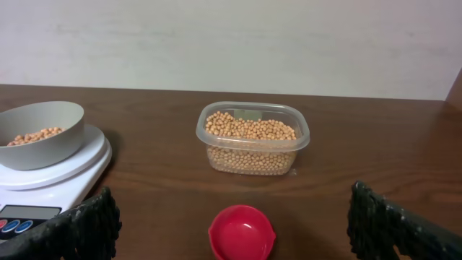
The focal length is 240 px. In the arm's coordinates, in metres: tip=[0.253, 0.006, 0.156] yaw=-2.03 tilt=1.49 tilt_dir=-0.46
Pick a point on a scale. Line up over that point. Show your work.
Scale: pixel (42, 191)
Spot straight below the gripper: below the picture
Offset right in the picture ≈ -0.229 m
Offset up in the picture ≈ 0.143 m
Picture right, in the arm's axes = (cos(yaw), sin(yaw)) = (cos(-2.03), sin(-2.03)) = (-0.443, -0.896)
Picture up, in the arm's axes = (-sin(yaw), cos(yaw)) = (0.896, -0.443)
Move = offset right × picture right + offset up × picture up = -0.229 × (-0.443, -0.896) + 0.143 × (0.896, -0.443) = (0.230, 0.142) m
New position = tip + move = (0.253, 0.006) + (0.230, 0.142) = (0.483, 0.148) m
Length of the move = √(0.230² + 0.142²) = 0.270 m
Lined up before moving (within 0.02 m)? 0.270 ≥ 0.02, so no
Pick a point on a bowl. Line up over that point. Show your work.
Bowl: pixel (24, 119)
Spot straight below the gripper: below the picture
Offset right in the picture ≈ -0.301 m
Offset up in the picture ≈ 0.236 m
Picture right, in the arm's axes = (cos(yaw), sin(yaw)) = (cos(-2.03), sin(-2.03)) = (-0.443, -0.896)
Picture up, in the arm's axes = (-sin(yaw), cos(yaw)) = (0.896, -0.443)
Move = offset right × picture right + offset up × picture up = -0.301 × (-0.443, -0.896) + 0.236 × (0.896, -0.443) = (0.345, 0.165) m
New position = tip + move = (0.253, 0.006) + (0.345, 0.165) = (0.598, 0.171) m
Length of the move = √(0.345² + 0.165²) = 0.382 m
Lined up before moving (within 0.02 m)? 0.382 ≥ 0.02, so no
